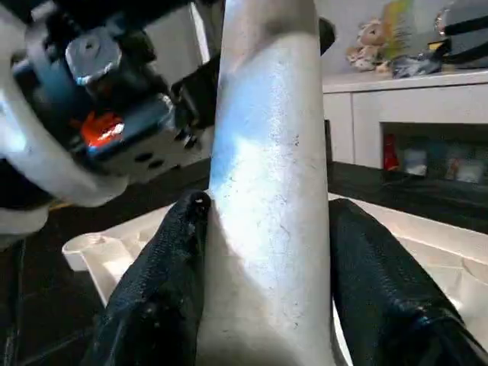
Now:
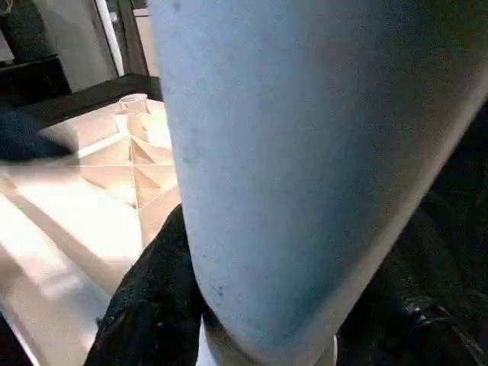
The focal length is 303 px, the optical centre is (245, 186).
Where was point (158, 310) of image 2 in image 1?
on the gripper
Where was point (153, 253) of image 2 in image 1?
on the gripper
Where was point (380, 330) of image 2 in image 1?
on the gripper
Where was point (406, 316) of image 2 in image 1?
on the gripper
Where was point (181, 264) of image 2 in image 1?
on the gripper
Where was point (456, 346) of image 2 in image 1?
on the gripper
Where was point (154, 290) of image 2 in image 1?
on the gripper
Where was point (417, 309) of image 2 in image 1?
on the gripper
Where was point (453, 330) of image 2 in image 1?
on the gripper
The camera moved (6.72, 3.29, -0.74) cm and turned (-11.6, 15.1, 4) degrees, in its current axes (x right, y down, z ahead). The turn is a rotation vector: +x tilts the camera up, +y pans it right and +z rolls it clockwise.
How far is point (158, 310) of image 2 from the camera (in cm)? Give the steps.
In image 1: it moves with the camera, so can't triangulate
Depth by eye ≈ 6.7 cm
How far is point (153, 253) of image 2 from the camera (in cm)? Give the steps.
In image 1: it moves with the camera, so can't triangulate
Depth by eye ≈ 8.1 cm
